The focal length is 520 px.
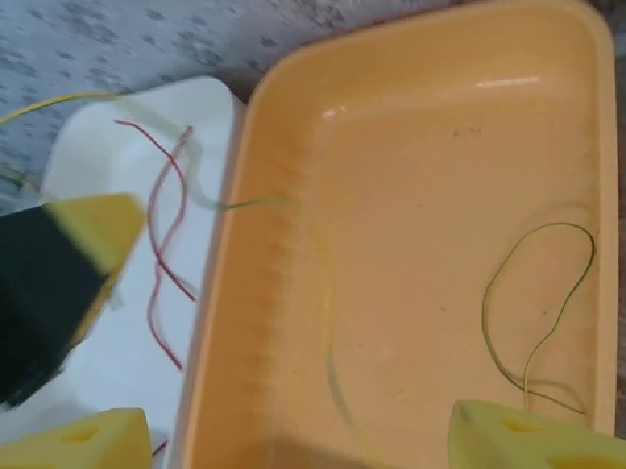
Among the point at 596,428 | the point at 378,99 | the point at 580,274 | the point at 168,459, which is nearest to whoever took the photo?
the point at 596,428

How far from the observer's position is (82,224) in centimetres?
19.2

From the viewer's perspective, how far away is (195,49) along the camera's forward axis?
1.372ft

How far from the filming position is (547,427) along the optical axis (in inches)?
3.09

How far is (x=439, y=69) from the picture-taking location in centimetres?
36.9

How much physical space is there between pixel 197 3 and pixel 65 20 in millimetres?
114

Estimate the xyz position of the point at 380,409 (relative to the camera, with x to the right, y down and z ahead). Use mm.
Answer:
(46, 119, 353)

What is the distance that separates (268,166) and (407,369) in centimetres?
18.5

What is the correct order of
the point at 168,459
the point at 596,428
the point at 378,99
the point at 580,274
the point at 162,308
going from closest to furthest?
the point at 596,428, the point at 580,274, the point at 168,459, the point at 378,99, the point at 162,308

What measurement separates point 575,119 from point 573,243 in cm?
8.1

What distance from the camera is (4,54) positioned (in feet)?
1.464

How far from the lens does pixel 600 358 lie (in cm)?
23.6

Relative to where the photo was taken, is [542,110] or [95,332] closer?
[542,110]

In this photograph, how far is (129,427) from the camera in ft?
0.274

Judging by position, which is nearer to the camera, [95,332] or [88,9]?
[88,9]

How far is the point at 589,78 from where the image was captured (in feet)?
1.008

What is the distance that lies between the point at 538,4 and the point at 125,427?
1.034 feet

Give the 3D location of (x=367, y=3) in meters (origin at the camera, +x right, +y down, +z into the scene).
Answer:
(0.037, -0.159, 0.353)

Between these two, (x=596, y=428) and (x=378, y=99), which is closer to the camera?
(x=596, y=428)

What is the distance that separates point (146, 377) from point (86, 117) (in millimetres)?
275

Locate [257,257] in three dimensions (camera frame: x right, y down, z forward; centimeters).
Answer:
(-4.3, 1.8, 39.7)

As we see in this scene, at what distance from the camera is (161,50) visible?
1.391 feet

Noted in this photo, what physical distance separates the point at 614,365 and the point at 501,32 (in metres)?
0.207
